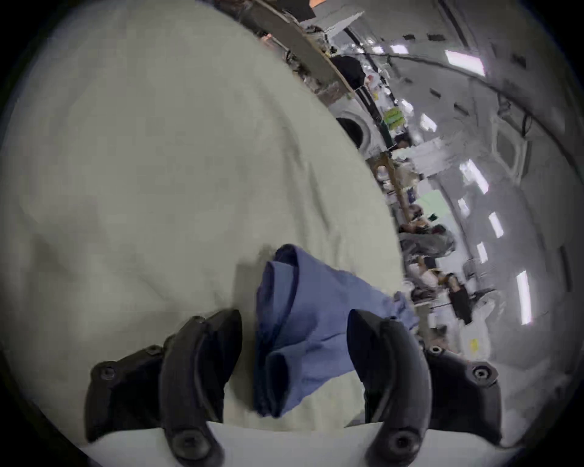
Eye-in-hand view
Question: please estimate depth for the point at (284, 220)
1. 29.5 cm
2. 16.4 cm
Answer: 2. 16.4 cm

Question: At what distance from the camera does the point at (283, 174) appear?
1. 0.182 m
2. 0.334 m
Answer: 1. 0.182 m

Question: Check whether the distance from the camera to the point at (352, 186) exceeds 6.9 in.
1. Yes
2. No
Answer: 1. Yes

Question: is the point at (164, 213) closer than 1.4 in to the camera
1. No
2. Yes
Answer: 1. No

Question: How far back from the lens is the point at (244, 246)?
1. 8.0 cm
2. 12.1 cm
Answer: 2. 12.1 cm

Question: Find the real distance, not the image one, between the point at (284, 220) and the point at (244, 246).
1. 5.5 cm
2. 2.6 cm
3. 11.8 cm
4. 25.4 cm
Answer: 1. 5.5 cm

